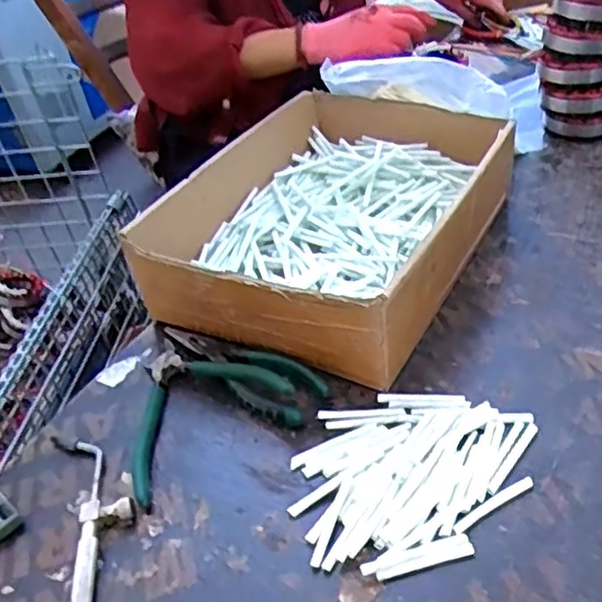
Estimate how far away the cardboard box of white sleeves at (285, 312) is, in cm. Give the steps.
Edge pixels: (130, 223), (435, 317)
Real size ~ 30.0 cm
Apparent size = sqrt((435 - 130)**2 + (317 - 223)**2) = 319 px
Focal length ~ 660 px
Distance = focal length * real size / apparent size = 660 * 30.0 / 319 = 62.1 cm
